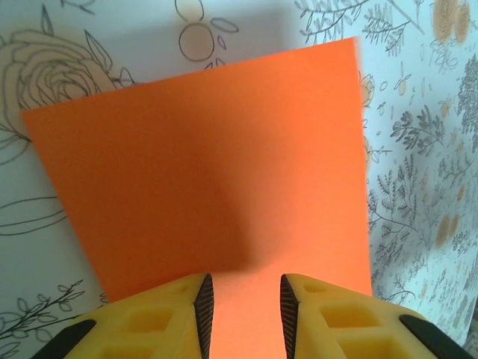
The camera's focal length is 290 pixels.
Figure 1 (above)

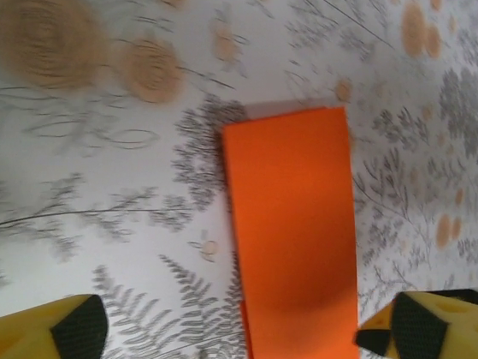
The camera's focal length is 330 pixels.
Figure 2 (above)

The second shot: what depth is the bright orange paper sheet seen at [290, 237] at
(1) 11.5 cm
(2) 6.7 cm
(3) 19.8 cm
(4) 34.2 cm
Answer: 3
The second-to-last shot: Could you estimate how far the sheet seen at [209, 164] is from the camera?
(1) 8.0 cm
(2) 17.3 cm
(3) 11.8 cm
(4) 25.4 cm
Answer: 1
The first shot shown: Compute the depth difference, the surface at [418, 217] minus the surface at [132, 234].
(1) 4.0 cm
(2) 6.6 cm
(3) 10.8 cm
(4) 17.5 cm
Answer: 4
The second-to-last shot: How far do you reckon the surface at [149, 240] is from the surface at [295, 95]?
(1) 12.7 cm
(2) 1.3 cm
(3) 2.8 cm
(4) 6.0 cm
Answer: 4
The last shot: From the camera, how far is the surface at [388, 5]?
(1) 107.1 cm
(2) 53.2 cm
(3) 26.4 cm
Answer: 3
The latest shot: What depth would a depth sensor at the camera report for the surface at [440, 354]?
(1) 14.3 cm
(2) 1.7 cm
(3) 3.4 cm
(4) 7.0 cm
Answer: 4
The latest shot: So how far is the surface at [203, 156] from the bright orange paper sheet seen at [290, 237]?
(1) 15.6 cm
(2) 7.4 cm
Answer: 2
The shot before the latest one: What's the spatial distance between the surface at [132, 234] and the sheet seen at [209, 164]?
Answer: 2.8 cm
